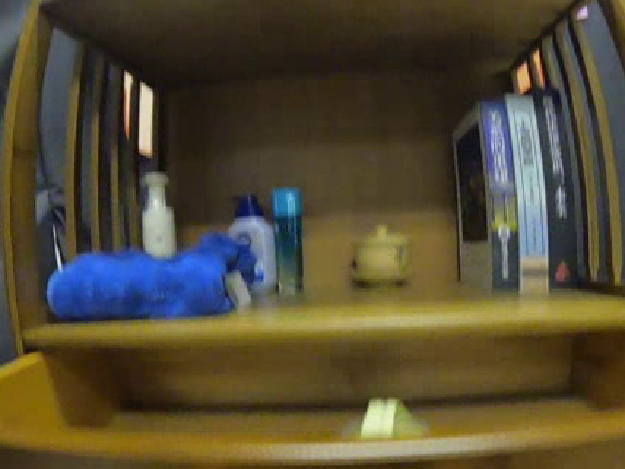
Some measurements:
### The point at [526, 446] is how far from the camera? Tell me briefly.
Around 0.125 meters.

### The blue cloth at [139, 287] is how far from the camera? Tell me briefly.
Around 0.380 meters.

### The small jar at [383, 257] is how far from the camera? Tell me briefly.
Around 0.606 meters.

### The point at [164, 424] is how far from the camera? Tell me briefly.
Around 0.414 meters.

### The wooden countertop at [454, 316] is how far from the camera? Tell me briefly.
Around 0.344 meters.

### The pale bottle at [158, 218] is how far from the camera? Tell me briefly.
Around 0.620 meters.

### The point at [178, 412] or the point at [431, 76], which one's closer? Tell me briefly.
The nearer one is the point at [178, 412].

